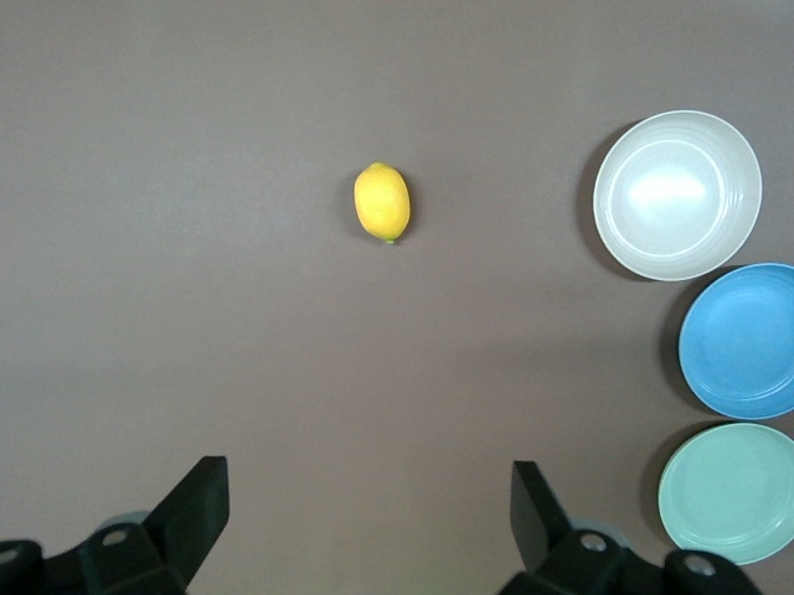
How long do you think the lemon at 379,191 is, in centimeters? 9.0 cm
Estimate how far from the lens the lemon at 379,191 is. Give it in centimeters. 52.7 cm
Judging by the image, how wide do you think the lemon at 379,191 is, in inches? 2.3 in
